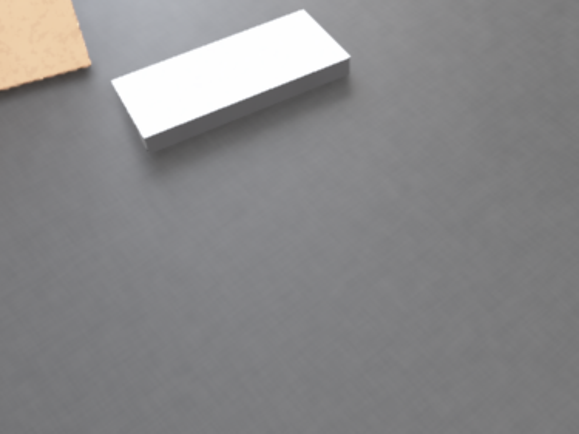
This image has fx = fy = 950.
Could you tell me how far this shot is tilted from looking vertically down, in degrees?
35
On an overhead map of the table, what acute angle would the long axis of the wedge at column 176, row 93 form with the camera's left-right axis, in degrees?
26
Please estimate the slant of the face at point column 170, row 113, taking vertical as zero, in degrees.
77
